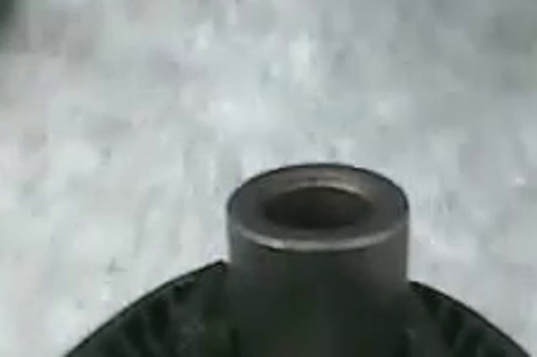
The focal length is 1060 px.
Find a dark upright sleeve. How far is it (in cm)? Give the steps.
Location: (320, 256)
Endpoints: (242, 346), (408, 346)
Span in pixels = 408 − 242 = 166 px
Actual span ≈ 1.9 cm
Distance from the camera = focal length × actual span ÷ span in pixels = 1060 × 1.9 ÷ 166 = 12.1 cm
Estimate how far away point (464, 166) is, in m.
0.166
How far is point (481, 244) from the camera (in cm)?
17.1
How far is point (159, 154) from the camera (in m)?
0.166
